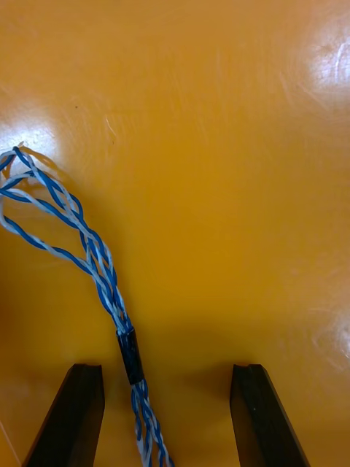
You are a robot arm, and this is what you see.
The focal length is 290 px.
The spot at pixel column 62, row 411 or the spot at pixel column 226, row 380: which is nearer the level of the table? The spot at pixel column 226, row 380.
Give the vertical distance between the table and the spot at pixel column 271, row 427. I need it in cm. 2.5 cm.
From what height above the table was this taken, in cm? 8.4 cm.
